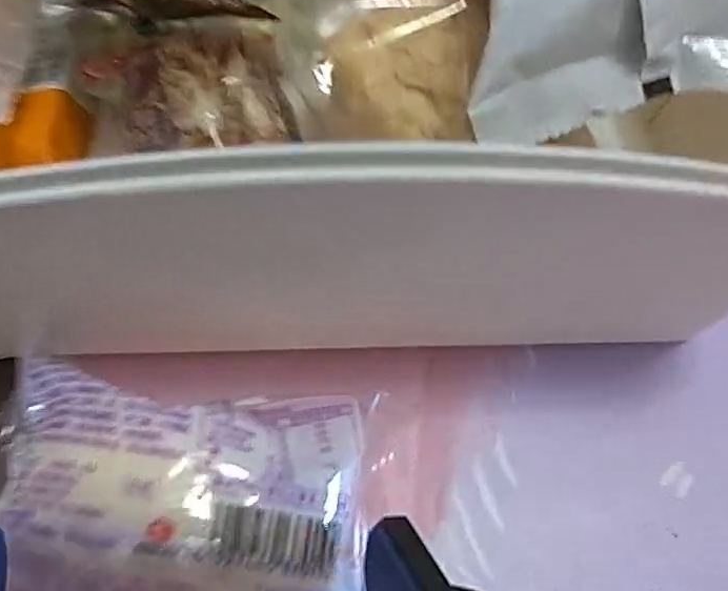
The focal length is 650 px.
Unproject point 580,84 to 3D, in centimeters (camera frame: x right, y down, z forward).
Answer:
(4.9, -4.5, 13.0)

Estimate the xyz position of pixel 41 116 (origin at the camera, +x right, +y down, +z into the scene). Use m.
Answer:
(-0.090, -0.055, 0.165)

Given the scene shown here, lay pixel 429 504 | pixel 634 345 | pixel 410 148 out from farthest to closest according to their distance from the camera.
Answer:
pixel 634 345, pixel 429 504, pixel 410 148

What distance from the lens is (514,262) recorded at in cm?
11.2

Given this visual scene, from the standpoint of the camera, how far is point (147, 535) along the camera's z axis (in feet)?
0.34

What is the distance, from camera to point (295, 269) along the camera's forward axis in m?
0.11

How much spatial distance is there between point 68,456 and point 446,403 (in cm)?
9.2

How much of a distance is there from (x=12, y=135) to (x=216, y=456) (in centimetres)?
11.4

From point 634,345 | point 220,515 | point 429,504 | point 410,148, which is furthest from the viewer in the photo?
point 634,345

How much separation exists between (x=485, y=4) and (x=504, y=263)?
83 mm

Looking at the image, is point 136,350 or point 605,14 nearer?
point 605,14

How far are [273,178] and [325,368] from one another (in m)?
0.09

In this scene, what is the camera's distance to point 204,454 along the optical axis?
11.5 centimetres

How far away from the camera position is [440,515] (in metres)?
0.15

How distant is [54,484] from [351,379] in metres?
0.08

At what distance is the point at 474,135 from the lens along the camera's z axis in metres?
0.14

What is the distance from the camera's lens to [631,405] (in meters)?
0.16

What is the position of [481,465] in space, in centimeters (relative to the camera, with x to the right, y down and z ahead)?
(3.0, 4.1, 15.4)

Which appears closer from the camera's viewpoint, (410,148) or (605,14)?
(410,148)

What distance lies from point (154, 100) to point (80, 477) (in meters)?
0.10

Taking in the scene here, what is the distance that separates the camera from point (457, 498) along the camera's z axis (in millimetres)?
150

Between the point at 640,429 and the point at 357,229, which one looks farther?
the point at 640,429

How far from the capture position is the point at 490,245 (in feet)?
0.35
